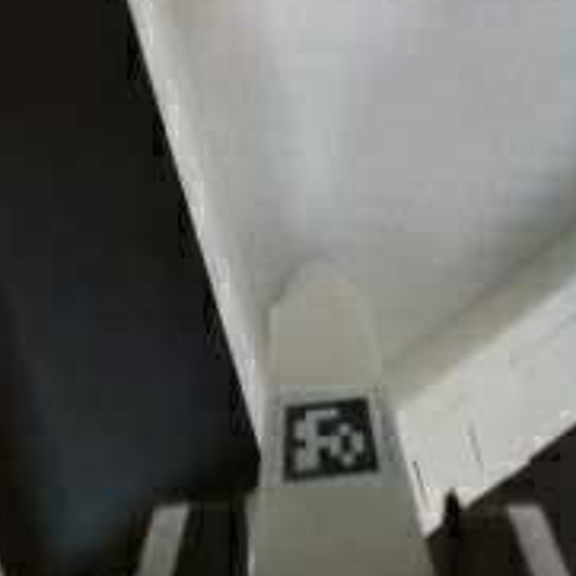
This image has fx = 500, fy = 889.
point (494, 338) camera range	17.0 centimeters
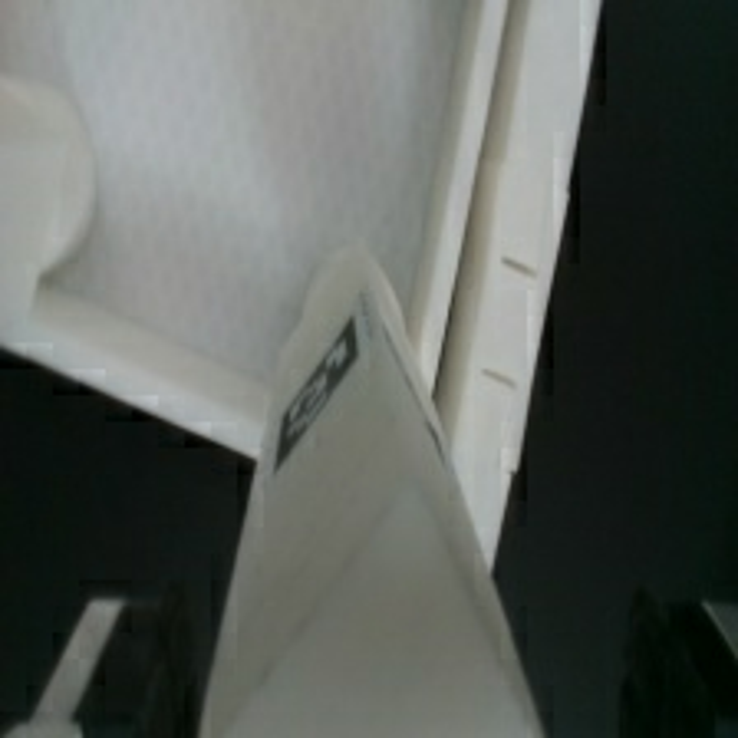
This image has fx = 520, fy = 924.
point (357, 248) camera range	16.9 centimeters
